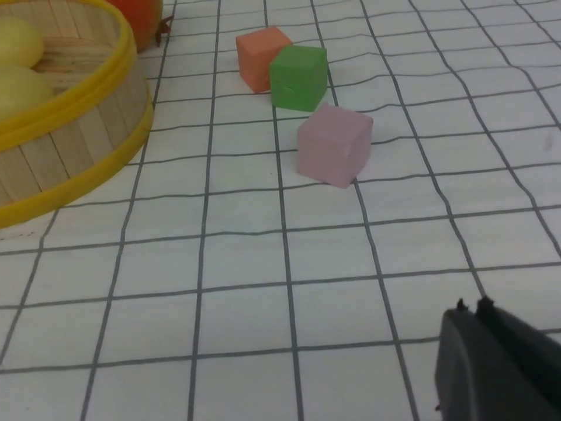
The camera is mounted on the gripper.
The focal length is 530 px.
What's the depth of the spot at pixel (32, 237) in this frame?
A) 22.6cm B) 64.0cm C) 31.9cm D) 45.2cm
C)
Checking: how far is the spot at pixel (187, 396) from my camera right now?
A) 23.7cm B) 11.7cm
A)
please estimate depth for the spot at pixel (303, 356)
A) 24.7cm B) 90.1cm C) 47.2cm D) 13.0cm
A)
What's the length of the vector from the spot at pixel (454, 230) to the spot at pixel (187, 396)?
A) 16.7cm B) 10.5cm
A)
